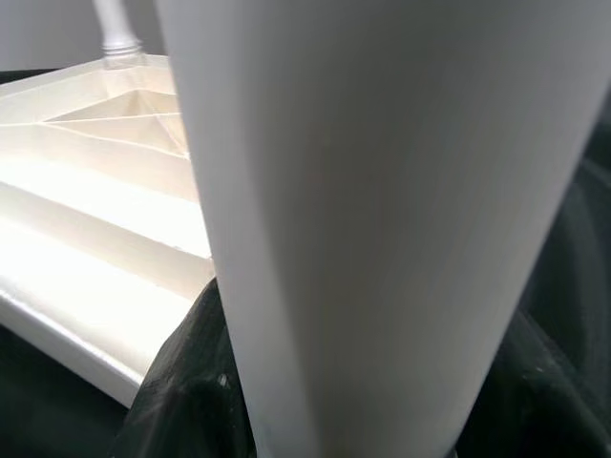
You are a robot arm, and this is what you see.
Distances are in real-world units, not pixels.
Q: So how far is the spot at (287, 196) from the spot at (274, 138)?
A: About 0.8 centimeters apart.
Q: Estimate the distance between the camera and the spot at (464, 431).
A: That's 6.1 centimeters.
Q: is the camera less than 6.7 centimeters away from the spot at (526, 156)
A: Yes
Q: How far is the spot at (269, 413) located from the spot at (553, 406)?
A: They're about 4.2 centimeters apart.
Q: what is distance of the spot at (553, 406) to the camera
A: Its depth is about 5.6 centimeters.
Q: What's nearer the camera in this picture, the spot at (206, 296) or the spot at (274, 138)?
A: The spot at (274, 138) is closer.
